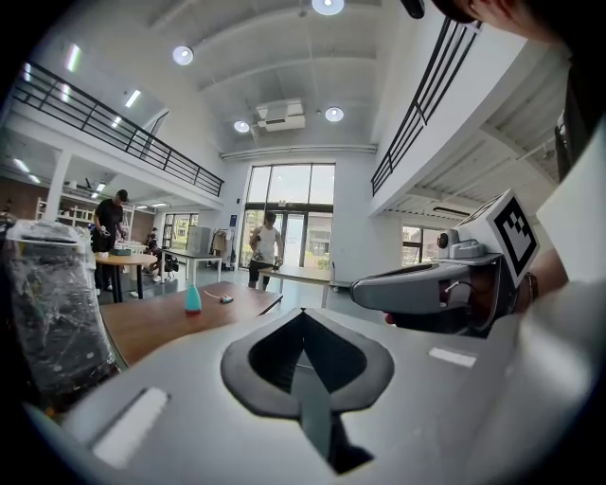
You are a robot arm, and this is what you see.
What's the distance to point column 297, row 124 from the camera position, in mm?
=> 3783 mm.
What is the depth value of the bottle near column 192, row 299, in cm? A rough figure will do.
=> 55 cm.
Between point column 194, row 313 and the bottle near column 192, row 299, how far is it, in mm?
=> 83 mm.
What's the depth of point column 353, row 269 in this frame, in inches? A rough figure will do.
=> 164 in.
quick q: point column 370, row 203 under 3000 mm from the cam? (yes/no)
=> No.
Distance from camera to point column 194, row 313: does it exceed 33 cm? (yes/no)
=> Yes.
